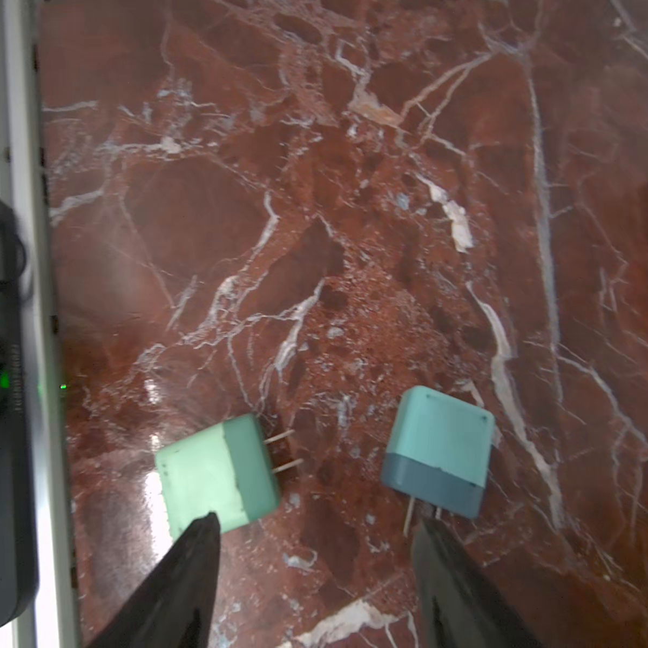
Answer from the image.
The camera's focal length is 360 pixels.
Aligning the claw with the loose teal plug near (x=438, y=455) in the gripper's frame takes 2.1 in to the right and 1.3 in down.
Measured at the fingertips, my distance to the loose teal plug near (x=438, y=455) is 3.4 in.
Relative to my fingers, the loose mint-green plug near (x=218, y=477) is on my left.
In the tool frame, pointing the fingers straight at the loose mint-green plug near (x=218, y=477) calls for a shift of 1.6 in to the left and 1.4 in down.
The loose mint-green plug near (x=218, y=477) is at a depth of 6.1 in.
